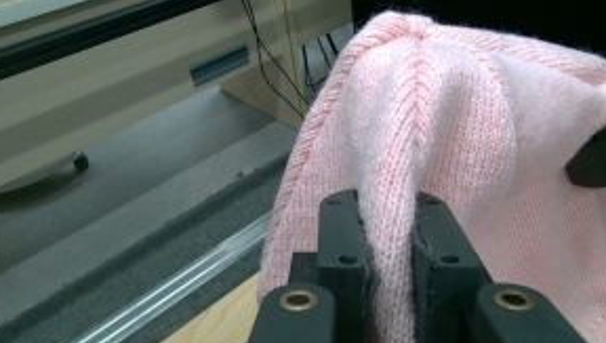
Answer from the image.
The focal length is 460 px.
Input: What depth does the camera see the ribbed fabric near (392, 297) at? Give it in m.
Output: It's about 0.089 m away.
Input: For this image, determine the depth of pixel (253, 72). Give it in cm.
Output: 182.9 cm or so.
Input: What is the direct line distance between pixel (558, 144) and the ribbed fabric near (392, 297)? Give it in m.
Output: Approximately 0.097 m.
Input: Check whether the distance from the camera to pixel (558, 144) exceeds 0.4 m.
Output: no
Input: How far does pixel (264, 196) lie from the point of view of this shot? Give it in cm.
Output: Estimated at 151.6 cm.
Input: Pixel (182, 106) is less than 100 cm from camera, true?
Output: no
